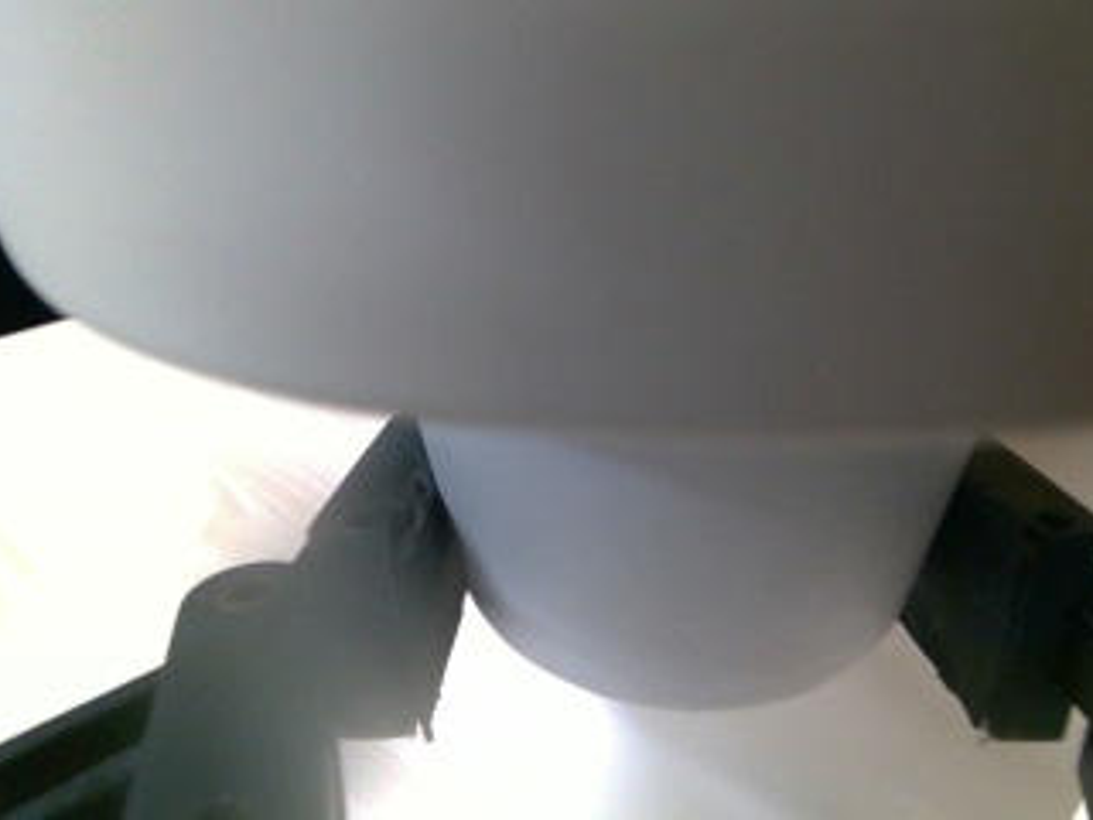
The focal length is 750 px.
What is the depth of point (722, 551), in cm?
6.2
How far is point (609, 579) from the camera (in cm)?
6.6
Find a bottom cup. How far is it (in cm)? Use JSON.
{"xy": [698, 555], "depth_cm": 6.2}
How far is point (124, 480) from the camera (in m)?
0.319
